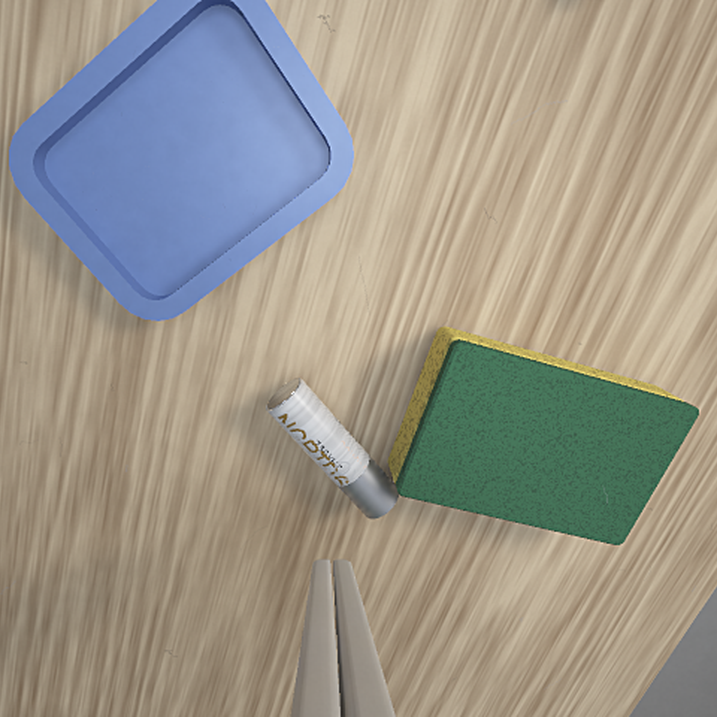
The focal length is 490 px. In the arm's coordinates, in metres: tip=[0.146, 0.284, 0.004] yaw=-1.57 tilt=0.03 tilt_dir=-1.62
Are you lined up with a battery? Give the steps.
Battery: pixel (333, 448)
Where the gripper would land: (322, 463)
Gap right in the image ≈ 0.002 m
Gap up in the image ≈ 0.018 m
Image right, in the arm's axes = (cos(yaw), sin(yaw)) = (cos(-1.57), sin(-1.57)) = (0.001, -1.000)
Image up, in the arm's axes = (-sin(yaw), cos(yaw)) = (1.000, 0.001)
Move = gap right × image right + gap up × image up = 0.002 × (0.001, -1.000) + 0.018 × (1.000, 0.001) = (0.018, -0.002) m
Target = tip + move = (0.146, 0.284) + (0.018, -0.002) = (0.164, 0.282) m
Length of the move = √(0.018² + (-0.002)²) = 0.018 m
Lined up (within 0.02 m)? 0.018 < 0.02, so yes
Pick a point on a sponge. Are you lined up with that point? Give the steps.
Sponge: pixel (535, 438)
Where the gripper would land: (322, 463)
Gap right in the image ≈ 0.078 m
Gap up in the image ≈ 0.027 m
Image right, in the arm's axes = (cos(yaw), sin(yaw)) = (cos(-1.57), sin(-1.57)) = (0.001, -1.000)
Image up, in the arm's axes = (-sin(yaw), cos(yaw)) = (1.000, 0.001)
Move = gap right × image right + gap up × image up = 0.078 × (0.001, -1.000) + 0.027 × (1.000, 0.001) = (0.027, -0.078) m
Target = tip + move = (0.146, 0.284) + (0.027, -0.078) = (0.173, 0.206) m
Length of the move = √(0.027² + (-0.078)²) = 0.083 m
Lined up (within 0.02 m)? 0.083 ≥ 0.02, so no
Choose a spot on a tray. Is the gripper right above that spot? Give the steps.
Tray: pixel (182, 151)
Where the gripper would land: (322, 463)
Gap right in the image ≈ -0.053 m
Gap up in the image ≈ 0.123 m
Image right, in the arm's axes = (cos(yaw), sin(yaw)) = (cos(-1.57), sin(-1.57)) = (0.001, -1.000)
Image up, in the arm's axes = (-sin(yaw), cos(yaw)) = (1.000, 0.001)
Move = gap right × image right + gap up × image up = -0.053 × (0.001, -1.000) + 0.123 × (1.000, 0.001) = (0.123, 0.053) m
Target = tip + move = (0.146, 0.284) + (0.123, 0.053) = (0.269, 0.337) m
Length of the move = √(0.123² + 0.053²) = 0.134 m
Lined up (within 0.02 m)? 0.134 ≥ 0.02, so no
